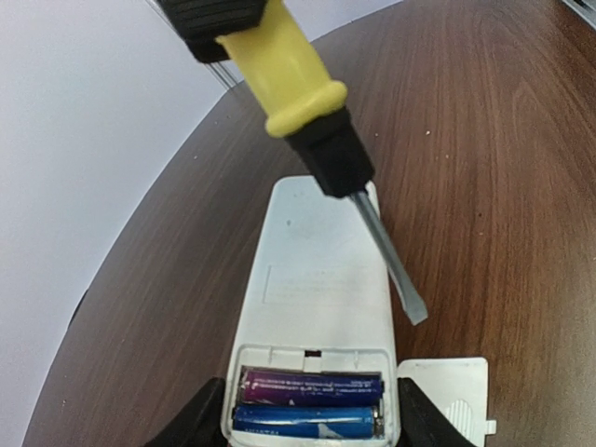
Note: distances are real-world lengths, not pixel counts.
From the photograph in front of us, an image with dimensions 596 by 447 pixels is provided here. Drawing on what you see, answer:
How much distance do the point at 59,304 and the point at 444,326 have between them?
0.63 m

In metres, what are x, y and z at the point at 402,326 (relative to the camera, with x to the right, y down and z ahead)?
(0.040, 0.038, 0.121)

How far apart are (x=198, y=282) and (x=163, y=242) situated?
134mm

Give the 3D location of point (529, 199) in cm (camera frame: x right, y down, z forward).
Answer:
(10.1, -1.5, 11.6)

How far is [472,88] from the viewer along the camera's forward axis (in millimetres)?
185

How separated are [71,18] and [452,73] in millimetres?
781

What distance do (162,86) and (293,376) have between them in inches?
30.03

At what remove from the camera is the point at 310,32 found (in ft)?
1.90

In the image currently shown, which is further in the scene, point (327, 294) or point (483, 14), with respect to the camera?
point (483, 14)

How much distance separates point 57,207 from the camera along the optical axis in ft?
1.52

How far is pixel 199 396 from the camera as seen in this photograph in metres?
0.08

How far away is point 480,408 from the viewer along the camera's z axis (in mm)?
82

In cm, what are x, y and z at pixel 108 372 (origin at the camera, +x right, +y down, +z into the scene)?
(-19.3, 13.6, 24.3)

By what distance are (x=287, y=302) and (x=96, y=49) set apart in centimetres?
75.6

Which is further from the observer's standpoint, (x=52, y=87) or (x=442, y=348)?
(x=52, y=87)

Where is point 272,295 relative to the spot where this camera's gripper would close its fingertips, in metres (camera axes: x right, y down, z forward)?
(-0.013, -0.031, 0.017)

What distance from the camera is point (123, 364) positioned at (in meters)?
0.23

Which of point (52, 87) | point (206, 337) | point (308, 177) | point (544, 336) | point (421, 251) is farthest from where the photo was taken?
point (52, 87)

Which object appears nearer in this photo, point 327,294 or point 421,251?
point 327,294

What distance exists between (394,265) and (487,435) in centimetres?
6.8

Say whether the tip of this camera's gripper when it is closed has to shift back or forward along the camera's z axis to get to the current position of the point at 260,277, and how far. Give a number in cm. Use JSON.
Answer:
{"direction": "forward", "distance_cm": 2.4}

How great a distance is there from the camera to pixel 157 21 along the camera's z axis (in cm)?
62.3

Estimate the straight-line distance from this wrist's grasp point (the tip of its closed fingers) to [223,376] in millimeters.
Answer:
87

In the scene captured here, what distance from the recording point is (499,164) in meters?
0.14

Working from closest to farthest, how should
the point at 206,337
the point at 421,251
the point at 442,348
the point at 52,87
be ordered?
the point at 442,348 → the point at 421,251 → the point at 206,337 → the point at 52,87

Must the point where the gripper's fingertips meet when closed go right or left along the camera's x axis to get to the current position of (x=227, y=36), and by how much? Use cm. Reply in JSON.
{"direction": "left", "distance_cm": 1.6}

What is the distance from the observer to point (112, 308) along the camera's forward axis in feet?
1.08
